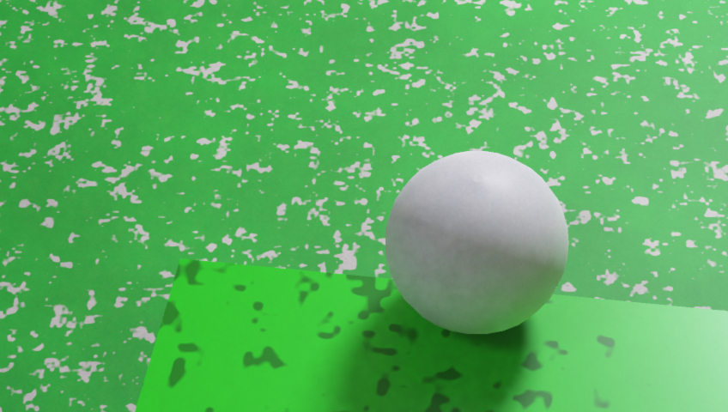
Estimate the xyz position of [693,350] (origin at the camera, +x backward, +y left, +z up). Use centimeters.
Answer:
(-45.4, -8.5, -3.7)

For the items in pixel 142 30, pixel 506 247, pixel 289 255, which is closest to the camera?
pixel 506 247

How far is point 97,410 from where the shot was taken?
0.447 meters

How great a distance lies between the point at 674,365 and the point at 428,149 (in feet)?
0.330

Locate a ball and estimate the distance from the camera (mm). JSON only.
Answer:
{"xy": [476, 242], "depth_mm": 427}

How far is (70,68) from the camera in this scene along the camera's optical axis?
536 mm

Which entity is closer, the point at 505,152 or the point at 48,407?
the point at 48,407

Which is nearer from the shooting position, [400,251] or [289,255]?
[400,251]

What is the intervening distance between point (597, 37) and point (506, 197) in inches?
4.89

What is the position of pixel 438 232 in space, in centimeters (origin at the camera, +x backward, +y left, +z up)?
(-43.0, -1.8, -0.6)

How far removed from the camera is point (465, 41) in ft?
1.769

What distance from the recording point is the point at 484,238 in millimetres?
427

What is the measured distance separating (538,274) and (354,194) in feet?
0.263

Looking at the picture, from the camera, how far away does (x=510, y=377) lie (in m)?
0.450

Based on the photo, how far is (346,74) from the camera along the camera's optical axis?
20.89 inches

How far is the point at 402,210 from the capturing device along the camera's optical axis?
1.443ft

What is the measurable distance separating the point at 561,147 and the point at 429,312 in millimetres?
89

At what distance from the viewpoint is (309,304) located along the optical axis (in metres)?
0.469
